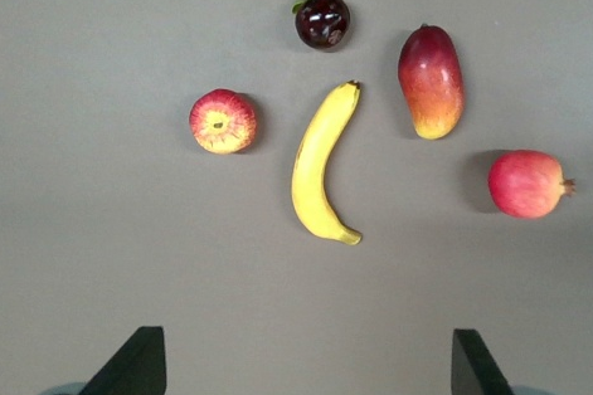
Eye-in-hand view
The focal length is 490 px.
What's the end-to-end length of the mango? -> 11.6 cm
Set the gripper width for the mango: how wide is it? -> 6.4 cm
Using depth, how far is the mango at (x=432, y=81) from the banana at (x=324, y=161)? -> 15.1 cm
